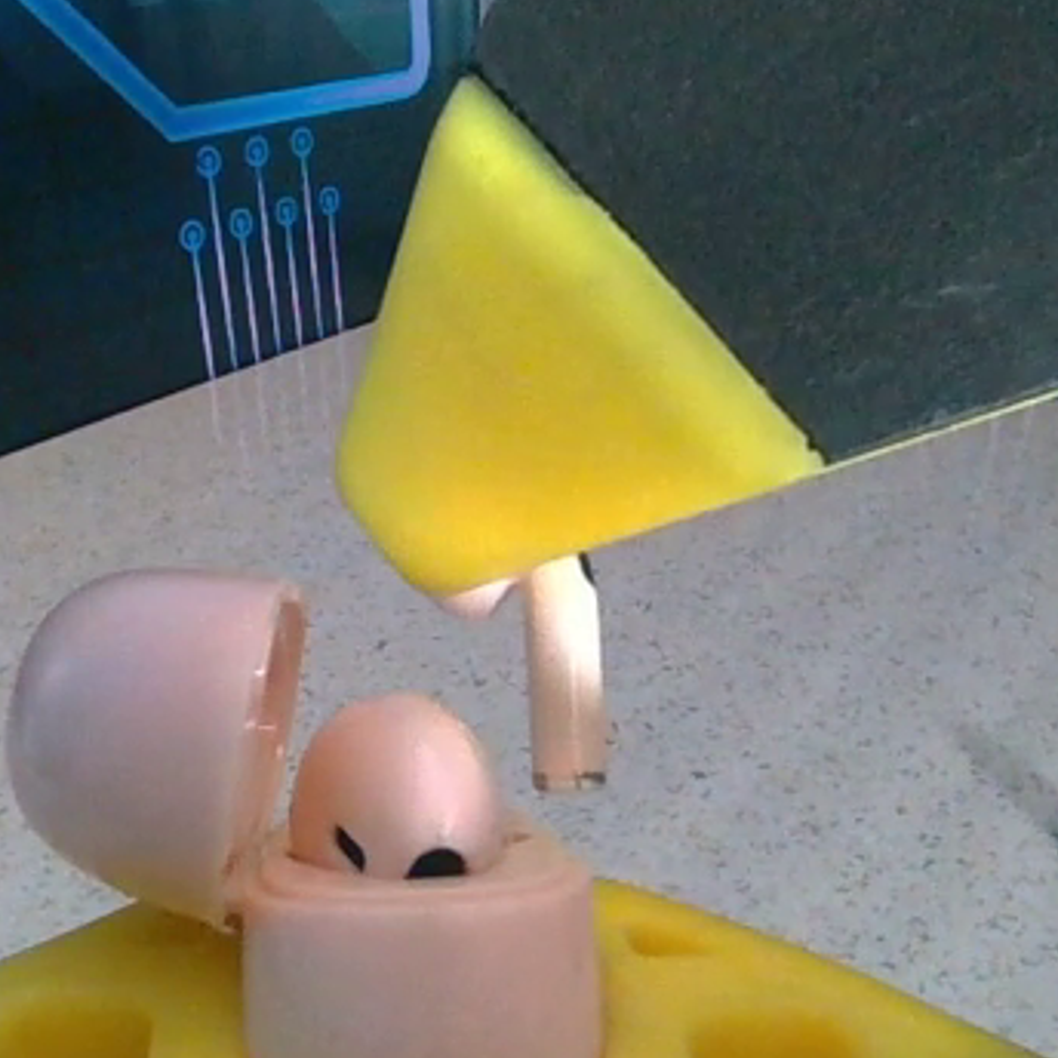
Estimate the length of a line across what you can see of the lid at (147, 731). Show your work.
True size ≈ 1.8 cm
Edges: (115, 888), (181, 572)
Size in pixels = √((181 - 115)² + (888 - 572)²) = 323 px
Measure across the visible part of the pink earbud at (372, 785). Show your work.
True size ≈ 1.1 cm
Edges: (296, 785), (493, 785)
Size in pixels = 493 - 296 = 197 px
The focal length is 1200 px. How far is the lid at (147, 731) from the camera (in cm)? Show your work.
Distance = focal length × true size / size in pixels = 1200 × 1.8 / 323 = 6.7 cm
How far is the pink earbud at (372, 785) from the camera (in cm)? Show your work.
Distance = focal length × true size / size in pixels = 1200 × 1.1 / 197 = 6.7 cm
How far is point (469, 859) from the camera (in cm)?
6.4
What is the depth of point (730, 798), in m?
0.356
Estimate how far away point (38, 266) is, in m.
0.621
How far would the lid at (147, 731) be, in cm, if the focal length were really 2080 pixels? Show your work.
Distance = focal length × true size / size in pixels = 2080 × 1.8 / 323 = 11.6 cm
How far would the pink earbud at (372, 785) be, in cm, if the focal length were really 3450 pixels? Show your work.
Distance = focal length × true size / size in pixels = 3450 × 1.1 / 197 = 19.3 cm
